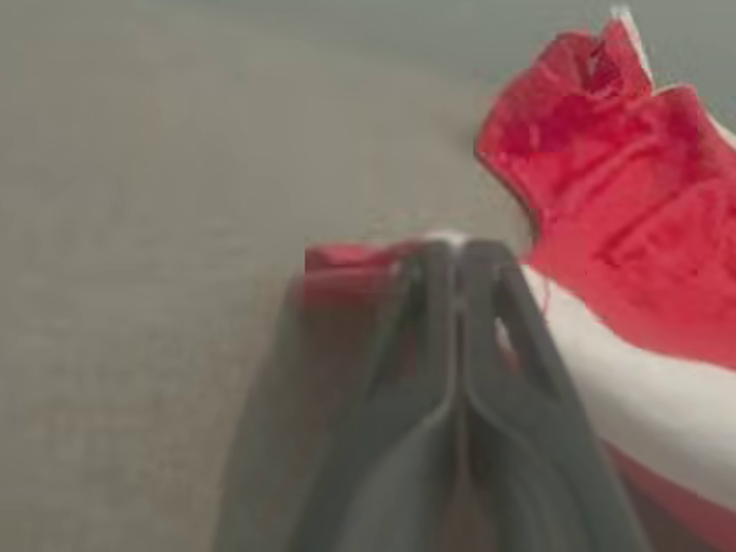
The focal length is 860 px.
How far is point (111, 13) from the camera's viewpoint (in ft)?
0.942

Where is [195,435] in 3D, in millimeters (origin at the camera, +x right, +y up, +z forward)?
(-36, -34, 195)

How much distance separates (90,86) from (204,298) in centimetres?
8.3

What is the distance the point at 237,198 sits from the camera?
0.246 metres

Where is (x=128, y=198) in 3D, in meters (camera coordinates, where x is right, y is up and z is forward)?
(-0.062, 0.021, 0.232)

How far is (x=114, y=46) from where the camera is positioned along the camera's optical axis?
10.83 inches

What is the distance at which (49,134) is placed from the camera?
23.9cm

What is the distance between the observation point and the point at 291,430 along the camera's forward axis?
20.2cm

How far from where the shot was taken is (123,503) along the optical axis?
7.08 inches

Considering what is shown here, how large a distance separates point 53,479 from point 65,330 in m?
0.035

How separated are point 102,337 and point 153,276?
0.071 feet

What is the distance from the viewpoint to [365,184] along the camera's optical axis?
0.884 ft

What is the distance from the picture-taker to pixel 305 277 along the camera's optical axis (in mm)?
232

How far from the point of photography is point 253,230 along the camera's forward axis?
0.239 metres

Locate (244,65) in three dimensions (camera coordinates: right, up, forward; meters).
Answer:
(-0.041, 0.071, 0.290)
